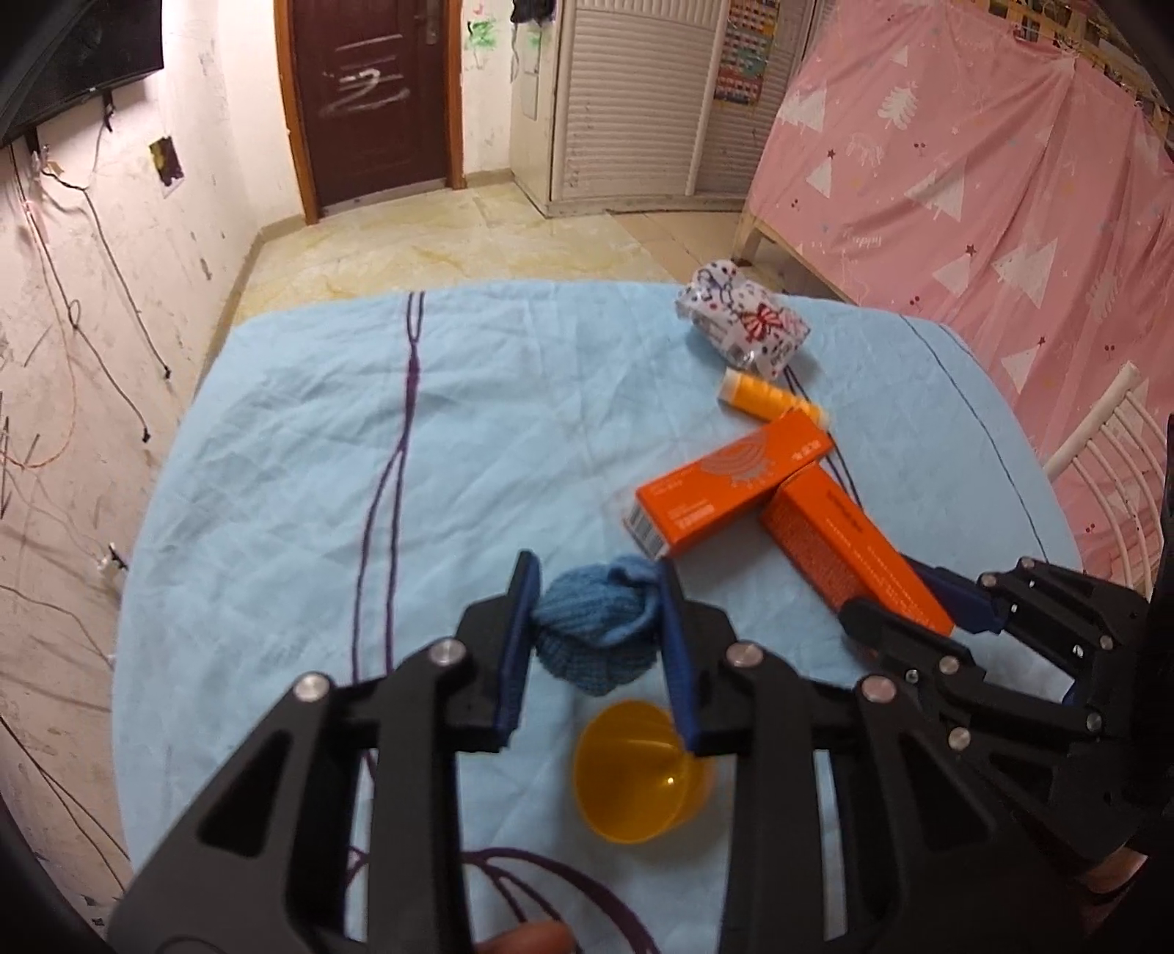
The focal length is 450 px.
How wide should I open the fingers to get around the orange box at (687, 505)? 2.5 centimetres
For my depth test, please say which of the pink patterned cloth at (886, 147) and the orange box at (687, 505) is the farther object. Looks like the pink patterned cloth.
